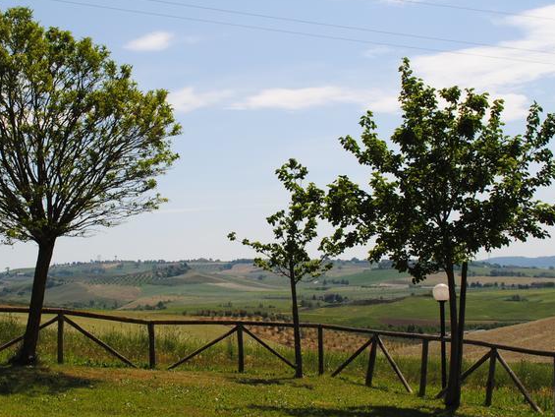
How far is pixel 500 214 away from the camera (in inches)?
762

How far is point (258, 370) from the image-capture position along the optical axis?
2710 centimetres

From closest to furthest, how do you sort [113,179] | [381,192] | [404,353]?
1. [381,192]
2. [113,179]
3. [404,353]

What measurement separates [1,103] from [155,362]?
10.5m

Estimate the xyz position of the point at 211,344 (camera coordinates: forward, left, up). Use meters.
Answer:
(26.25, 2.40, -4.95)

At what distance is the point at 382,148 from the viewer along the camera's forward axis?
66.2 ft

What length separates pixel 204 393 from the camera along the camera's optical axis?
19.4 meters

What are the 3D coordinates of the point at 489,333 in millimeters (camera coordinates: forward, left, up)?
(63904, -17871, -10638)

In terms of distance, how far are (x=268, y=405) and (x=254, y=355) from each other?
12460 millimetres

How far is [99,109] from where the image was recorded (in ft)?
73.5

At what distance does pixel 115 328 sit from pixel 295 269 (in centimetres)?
1343

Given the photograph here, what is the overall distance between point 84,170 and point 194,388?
782 centimetres

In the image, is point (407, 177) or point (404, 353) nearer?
point (407, 177)

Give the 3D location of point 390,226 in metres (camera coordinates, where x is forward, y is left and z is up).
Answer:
(20.19, -3.04, -0.49)

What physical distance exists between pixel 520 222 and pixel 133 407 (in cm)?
1112

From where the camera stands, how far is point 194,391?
772 inches

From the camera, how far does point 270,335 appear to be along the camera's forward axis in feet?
176

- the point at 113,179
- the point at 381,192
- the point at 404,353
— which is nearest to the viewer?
the point at 381,192

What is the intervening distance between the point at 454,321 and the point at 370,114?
6.42m

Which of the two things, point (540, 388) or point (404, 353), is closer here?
point (540, 388)

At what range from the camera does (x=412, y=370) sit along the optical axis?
29.7 meters

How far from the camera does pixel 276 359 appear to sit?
3062 cm
